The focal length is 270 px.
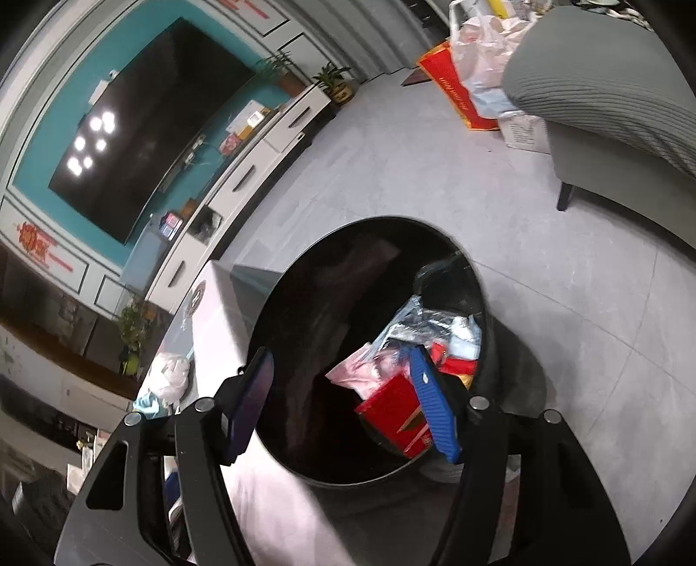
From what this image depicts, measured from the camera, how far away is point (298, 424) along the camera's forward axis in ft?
0.772

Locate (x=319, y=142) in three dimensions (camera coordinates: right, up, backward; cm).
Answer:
(-18.0, 100.2, -172.1)

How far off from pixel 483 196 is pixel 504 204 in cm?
7.6

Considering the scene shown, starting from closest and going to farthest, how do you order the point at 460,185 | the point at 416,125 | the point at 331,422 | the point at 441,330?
the point at 331,422 < the point at 441,330 < the point at 460,185 < the point at 416,125

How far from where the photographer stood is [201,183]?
1738mm

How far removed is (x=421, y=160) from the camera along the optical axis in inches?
36.09

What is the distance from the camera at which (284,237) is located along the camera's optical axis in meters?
1.306

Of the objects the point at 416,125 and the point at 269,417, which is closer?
the point at 269,417

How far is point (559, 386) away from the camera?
354mm

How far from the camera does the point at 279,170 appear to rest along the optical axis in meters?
1.811

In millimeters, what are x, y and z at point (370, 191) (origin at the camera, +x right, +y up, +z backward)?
(102, 363, -1026)

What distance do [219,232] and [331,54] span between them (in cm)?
186.0

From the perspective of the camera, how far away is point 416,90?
1.278 m

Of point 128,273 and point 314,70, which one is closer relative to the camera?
point 128,273

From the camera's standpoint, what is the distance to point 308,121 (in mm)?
1717

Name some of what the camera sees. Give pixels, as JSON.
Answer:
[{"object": "pink wrapper", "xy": [357, 370]}, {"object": "red box", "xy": [394, 412]}, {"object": "grey sofa", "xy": [609, 113]}]

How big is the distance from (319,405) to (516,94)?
53.6cm

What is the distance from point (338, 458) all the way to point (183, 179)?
2.114 m
